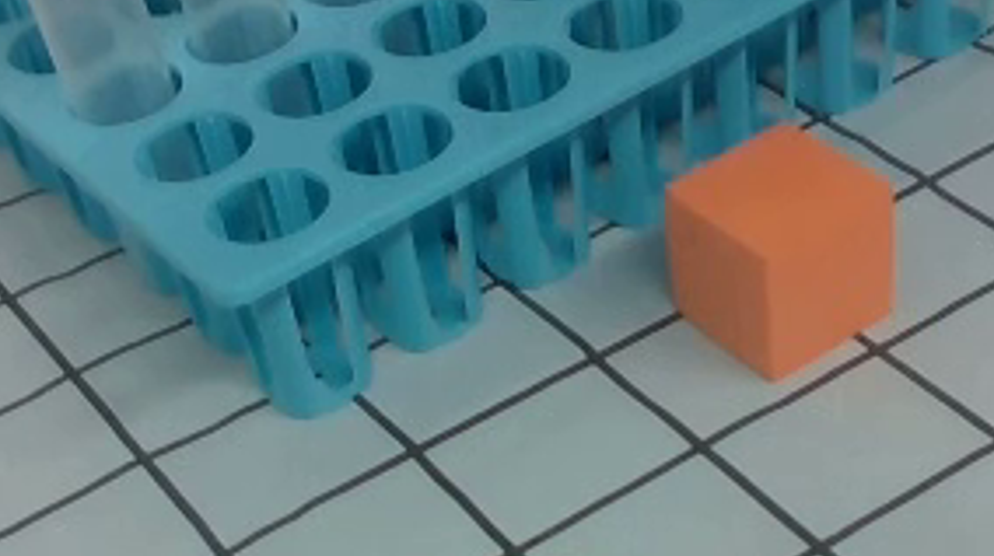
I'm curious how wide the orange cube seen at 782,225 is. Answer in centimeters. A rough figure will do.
5 centimeters
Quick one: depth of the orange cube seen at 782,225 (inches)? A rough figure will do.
18 inches
